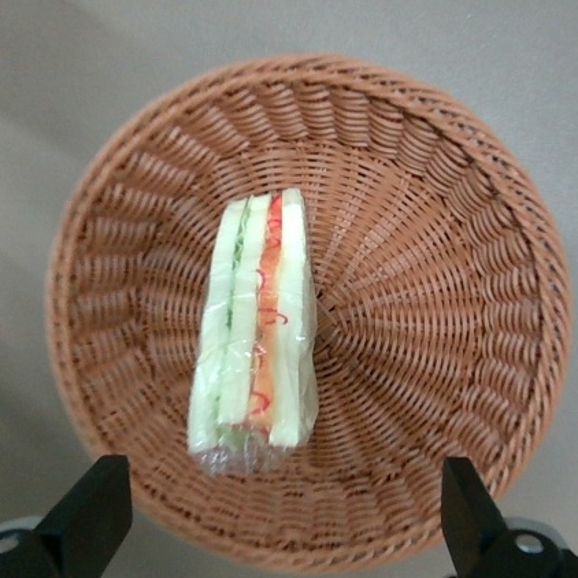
whats closer to the camera the sandwich at <255, 336> or the basket at <463, 233>
A. the basket
B. the sandwich
Answer: B. the sandwich
What does the sandwich at <255, 336> measure across?
A. 30 mm
B. 16 mm
C. 8 mm
D. 57 mm
Answer: D. 57 mm
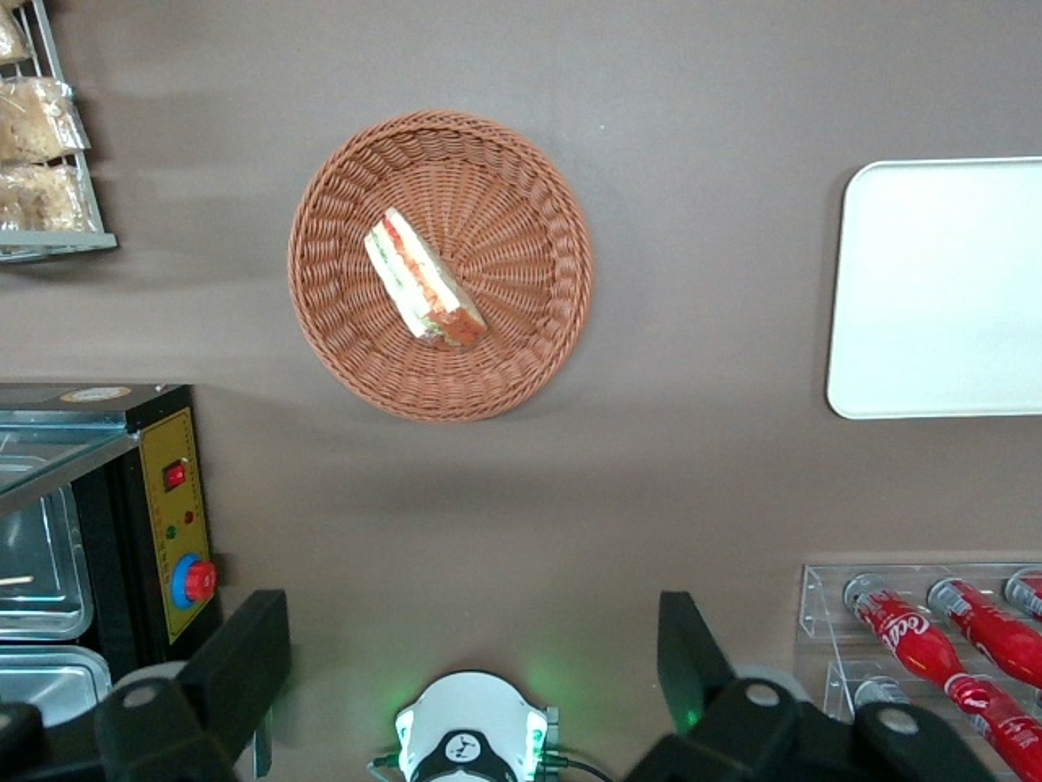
whats closer to the camera the sandwich at <420, 277> or the basket at <350, 351>
A. the basket
B. the sandwich
Answer: B. the sandwich
